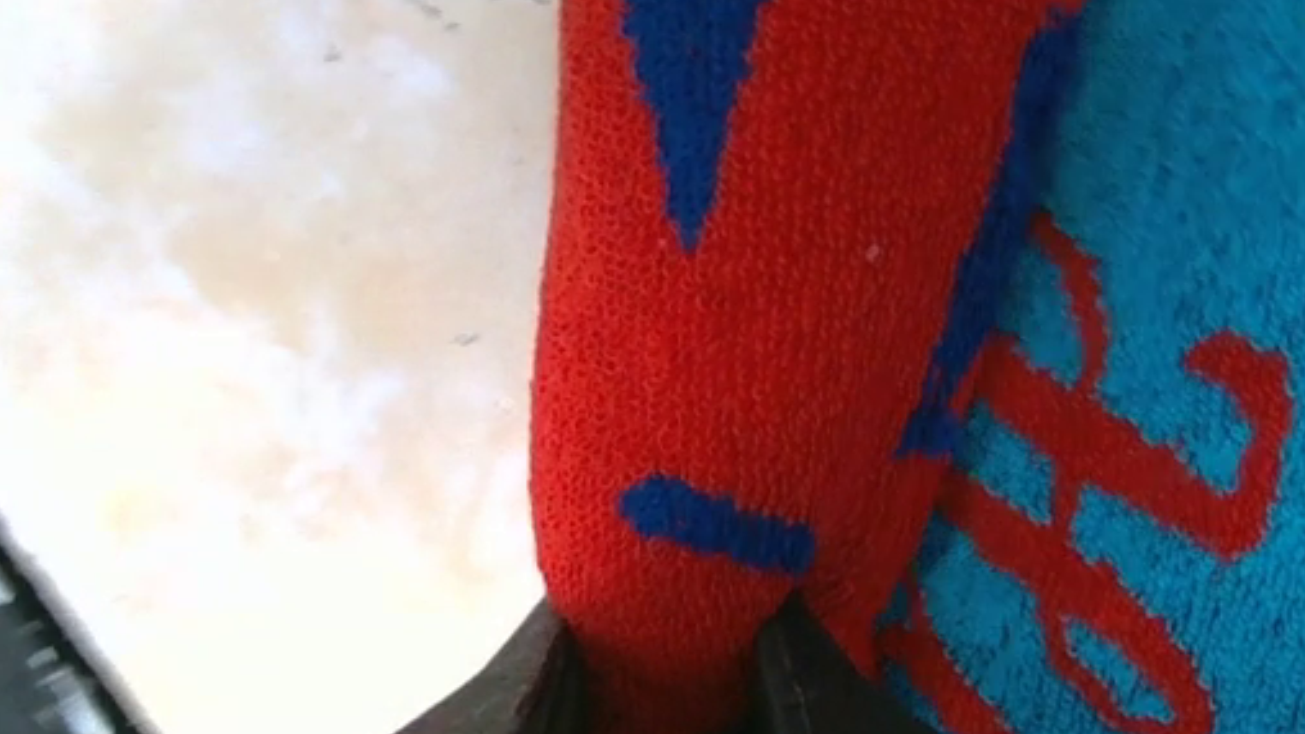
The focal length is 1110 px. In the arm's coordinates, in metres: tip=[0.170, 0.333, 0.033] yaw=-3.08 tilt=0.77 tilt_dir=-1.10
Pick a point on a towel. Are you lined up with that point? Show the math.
Towel: at (1041, 293)
Spot straight below the gripper: (731, 572)
Gap right in the picture: about 0.044 m
Gap up in the picture: about 0.042 m
Picture right, in the arm's axes = (cos(yaw), sin(yaw)) = (cos(-3.08), sin(-3.08)) = (-0.998, -0.062)
Picture up, in the arm's axes = (-sin(yaw), cos(yaw)) = (0.062, -0.998)
Move = gap right * picture right + gap up * picture up = 0.044 * (-0.998, -0.062) + 0.042 * (0.062, -0.998) = (-0.041, -0.045) m
Goal = tip + move = (0.170, 0.333) + (-0.041, -0.045) = (0.129, 0.288) m
Distance to move = sqrt((-0.041)^2 + (-0.045)^2) = 0.061 m
Lined up (within 0.02 m)? 0.061 >= 0.02, so no
